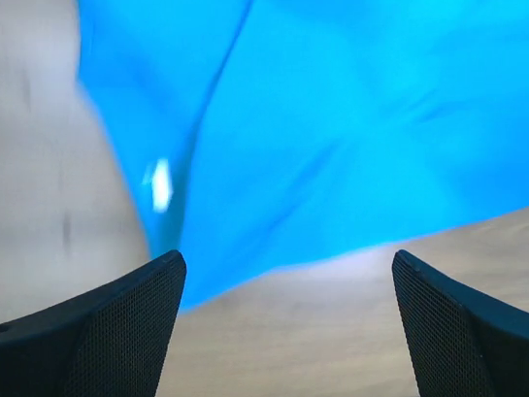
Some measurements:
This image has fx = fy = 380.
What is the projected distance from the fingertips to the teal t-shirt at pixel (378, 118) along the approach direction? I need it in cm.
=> 19.6
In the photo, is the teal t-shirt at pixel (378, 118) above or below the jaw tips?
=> above
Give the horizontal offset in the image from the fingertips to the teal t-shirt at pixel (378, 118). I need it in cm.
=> 7.3 to the right
